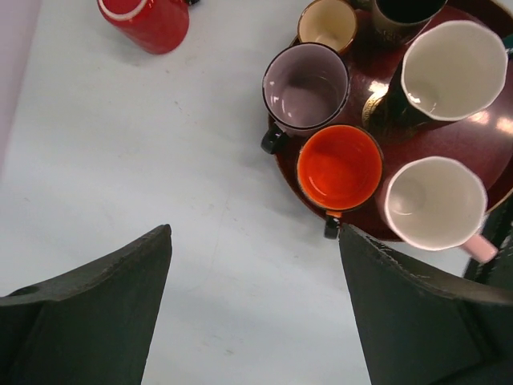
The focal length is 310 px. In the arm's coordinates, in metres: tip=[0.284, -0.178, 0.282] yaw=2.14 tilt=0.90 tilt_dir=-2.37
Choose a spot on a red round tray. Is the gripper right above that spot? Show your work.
Red round tray: pixel (478, 140)
Spot straight below the gripper: (305, 207)
Gap right in the image: about 0.199 m
Gap up in the image: about 0.078 m
Image right, in the arm's axes = (cos(yaw), sin(yaw)) = (cos(2.14), sin(2.14)) = (-0.539, 0.842)
Image up, in the arm's axes = (-sin(yaw), cos(yaw)) = (-0.842, -0.539)
Move = gap right * image right + gap up * image up = 0.199 * (-0.539, 0.842) + 0.078 * (-0.842, -0.539) = (-0.173, 0.126) m
New position = tip + move = (0.284, -0.178) + (-0.173, 0.126) = (0.111, -0.052) m
Distance to move = sqrt((-0.173)^2 + 0.126^2) = 0.214 m
Lined up (within 0.02 m)? 0.214 >= 0.02, so no
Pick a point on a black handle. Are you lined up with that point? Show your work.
Black handle: pixel (275, 138)
Spot straight below the gripper: (305, 207)
Gap right in the image: about -0.027 m
Gap up in the image: about 0.077 m
Image right, in the arm's axes = (cos(yaw), sin(yaw)) = (cos(2.14), sin(2.14)) = (-0.539, 0.842)
Image up, in the arm's axes = (-sin(yaw), cos(yaw)) = (-0.842, -0.539)
Move = gap right * image right + gap up * image up = -0.027 * (-0.539, 0.842) + 0.077 * (-0.842, -0.539) = (-0.050, -0.064) m
New position = tip + move = (0.284, -0.178) + (-0.050, -0.064) = (0.234, -0.242) m
Distance to move = sqrt((-0.050)^2 + (-0.064)^2) = 0.081 m
Lined up (within 0.02 m)? 0.081 >= 0.02, so no
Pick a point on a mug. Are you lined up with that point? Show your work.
Mug: pixel (434, 200)
Spot straight below the gripper: (305, 207)
Gap right in the image: about 0.135 m
Gap up in the image: about 0.009 m
Image right, in the arm's axes = (cos(yaw), sin(yaw)) = (cos(2.14), sin(2.14)) = (-0.539, 0.842)
Image up, in the arm's axes = (-sin(yaw), cos(yaw)) = (-0.842, -0.539)
Move = gap right * image right + gap up * image up = 0.135 * (-0.539, 0.842) + 0.009 * (-0.842, -0.539) = (-0.080, 0.109) m
New position = tip + move = (0.284, -0.178) + (-0.080, 0.109) = (0.204, -0.069) m
Distance to move = sqrt((-0.080)^2 + 0.109^2) = 0.135 m
Lined up (within 0.02 m)? 0.135 >= 0.02, so no
